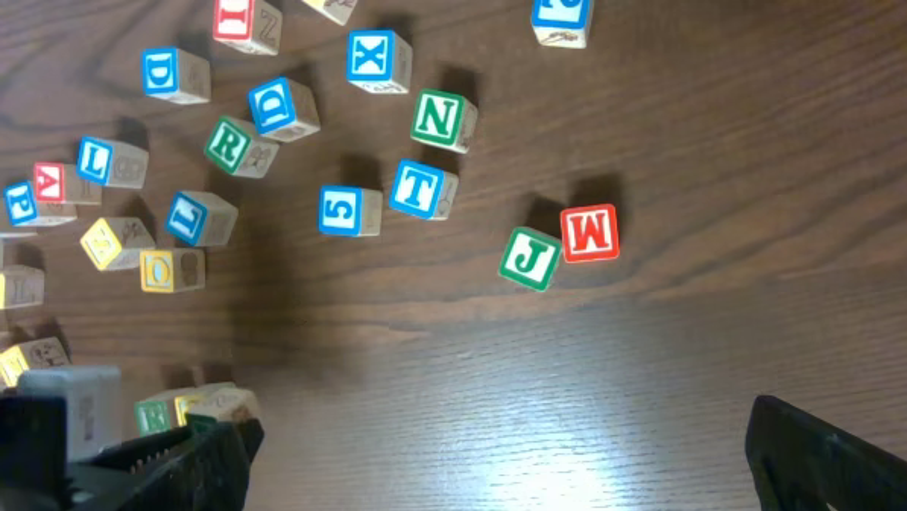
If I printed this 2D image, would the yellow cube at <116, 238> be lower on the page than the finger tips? no
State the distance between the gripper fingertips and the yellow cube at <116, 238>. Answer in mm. ~385 millimeters
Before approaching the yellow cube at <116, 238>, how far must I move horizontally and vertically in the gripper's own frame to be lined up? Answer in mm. left by 273 millimeters, down by 57 millimeters
